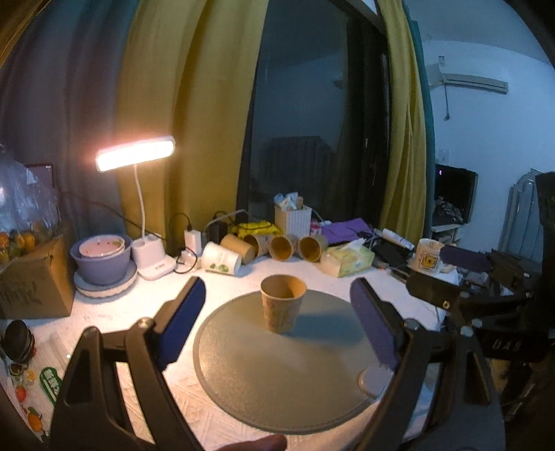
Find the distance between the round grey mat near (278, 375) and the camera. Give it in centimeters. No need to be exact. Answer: 24
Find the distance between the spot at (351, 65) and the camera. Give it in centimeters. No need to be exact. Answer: 104
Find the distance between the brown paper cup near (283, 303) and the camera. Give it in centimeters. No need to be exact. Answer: 29
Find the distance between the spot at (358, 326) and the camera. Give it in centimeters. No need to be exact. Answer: 34
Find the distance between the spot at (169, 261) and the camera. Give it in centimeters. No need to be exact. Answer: 50
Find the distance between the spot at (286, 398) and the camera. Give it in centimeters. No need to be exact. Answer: 20
